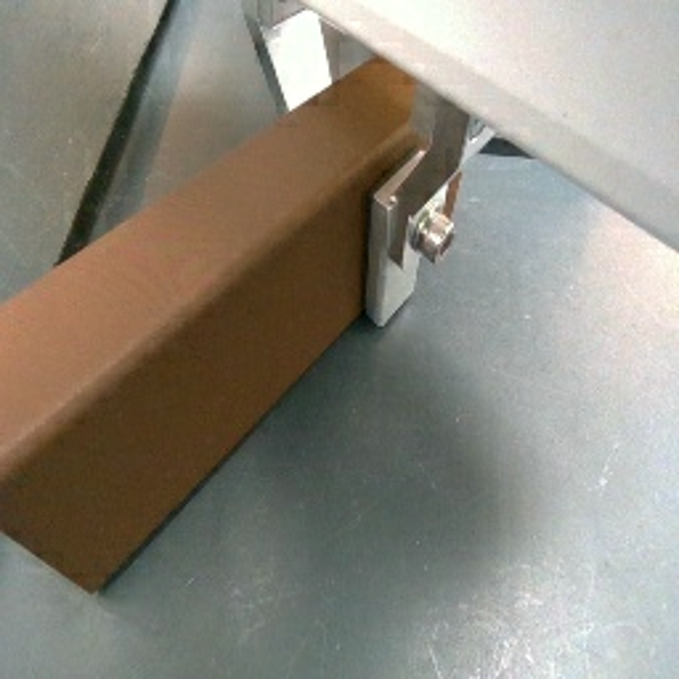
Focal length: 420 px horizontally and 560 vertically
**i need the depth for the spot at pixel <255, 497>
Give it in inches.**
4.5in

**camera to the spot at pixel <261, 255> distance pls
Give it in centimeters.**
9.5cm

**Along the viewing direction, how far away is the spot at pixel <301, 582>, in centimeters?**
10.6cm

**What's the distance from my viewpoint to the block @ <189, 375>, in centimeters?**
9.4cm

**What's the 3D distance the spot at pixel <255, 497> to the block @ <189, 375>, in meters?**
0.036m

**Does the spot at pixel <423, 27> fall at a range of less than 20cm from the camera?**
Yes

